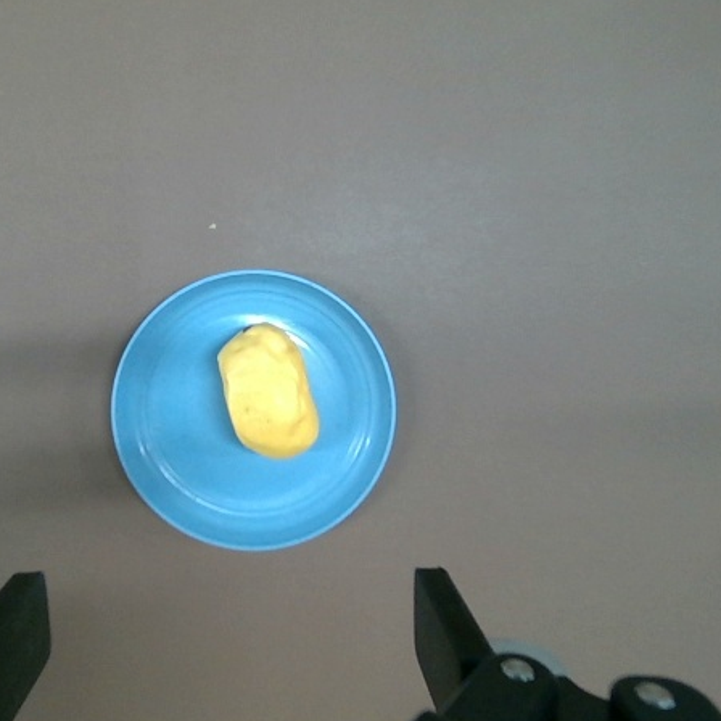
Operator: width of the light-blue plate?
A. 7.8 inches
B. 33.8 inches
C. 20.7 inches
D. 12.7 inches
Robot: A. 7.8 inches
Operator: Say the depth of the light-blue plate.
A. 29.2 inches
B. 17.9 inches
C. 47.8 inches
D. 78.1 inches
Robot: B. 17.9 inches
